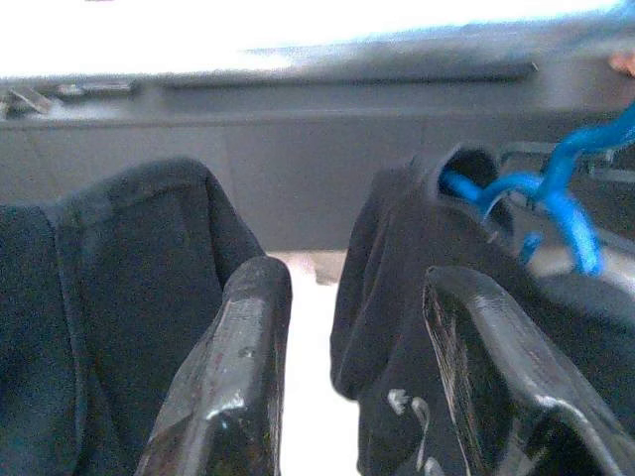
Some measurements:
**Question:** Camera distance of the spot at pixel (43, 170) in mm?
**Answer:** It's about 823 mm away.

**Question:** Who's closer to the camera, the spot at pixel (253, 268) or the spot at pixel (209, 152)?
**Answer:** The spot at pixel (253, 268) is nearer.

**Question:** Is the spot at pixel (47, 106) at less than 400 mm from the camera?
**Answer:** no

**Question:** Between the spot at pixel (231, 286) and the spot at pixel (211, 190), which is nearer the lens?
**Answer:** The spot at pixel (231, 286) is nearer.

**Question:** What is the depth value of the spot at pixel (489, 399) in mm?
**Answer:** Around 65 mm.

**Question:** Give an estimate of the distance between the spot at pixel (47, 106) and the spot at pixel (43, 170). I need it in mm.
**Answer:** It comes to 139 mm.

